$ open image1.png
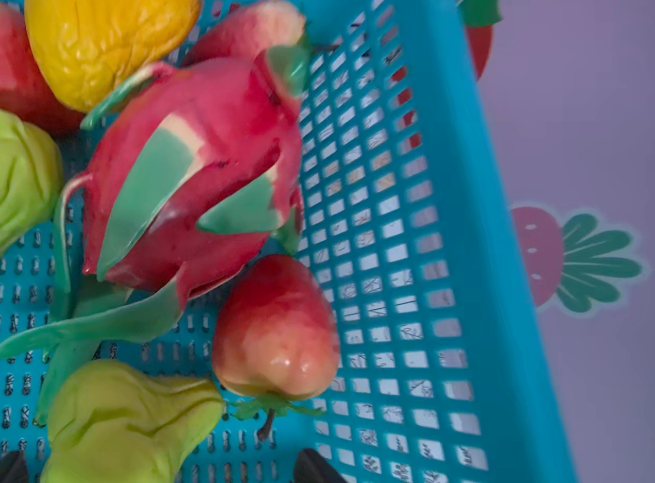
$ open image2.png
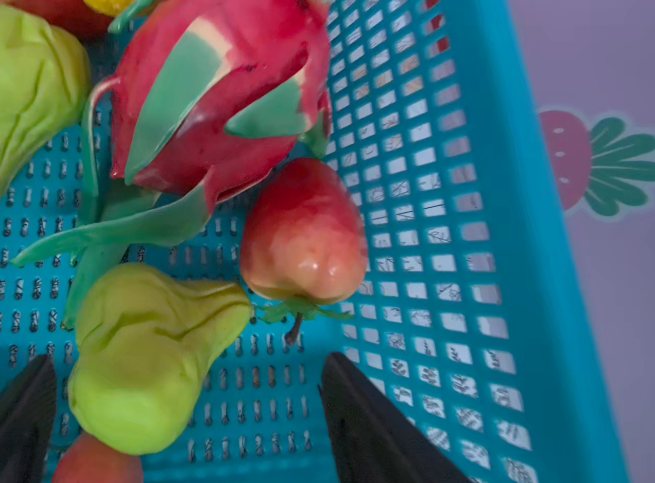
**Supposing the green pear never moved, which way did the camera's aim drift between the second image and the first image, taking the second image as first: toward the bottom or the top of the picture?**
the top

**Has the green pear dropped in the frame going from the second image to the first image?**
yes

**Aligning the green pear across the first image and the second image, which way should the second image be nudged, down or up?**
down

